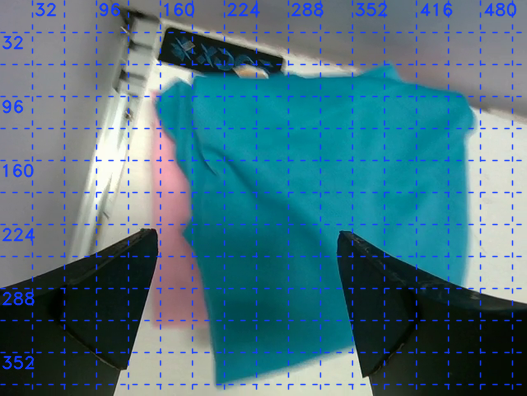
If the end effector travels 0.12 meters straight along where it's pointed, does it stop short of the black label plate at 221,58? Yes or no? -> yes
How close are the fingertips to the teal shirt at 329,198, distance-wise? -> around 0.121 meters
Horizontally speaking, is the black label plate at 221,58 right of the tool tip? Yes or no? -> no
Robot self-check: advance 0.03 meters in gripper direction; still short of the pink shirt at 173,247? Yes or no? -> yes
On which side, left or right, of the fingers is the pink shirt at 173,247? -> left
